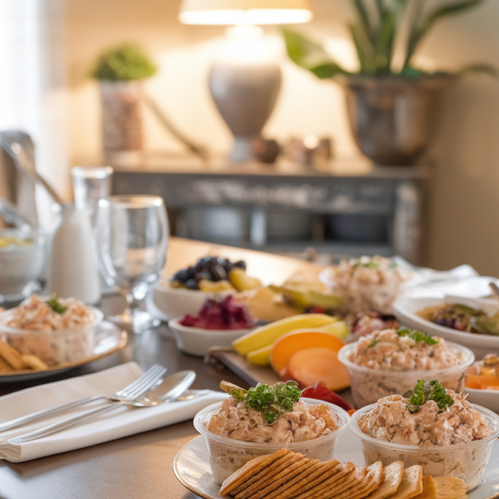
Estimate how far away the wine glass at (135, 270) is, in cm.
138.4
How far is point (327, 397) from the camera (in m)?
0.952
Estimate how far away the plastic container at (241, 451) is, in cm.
74.4
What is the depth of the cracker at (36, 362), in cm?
111.0
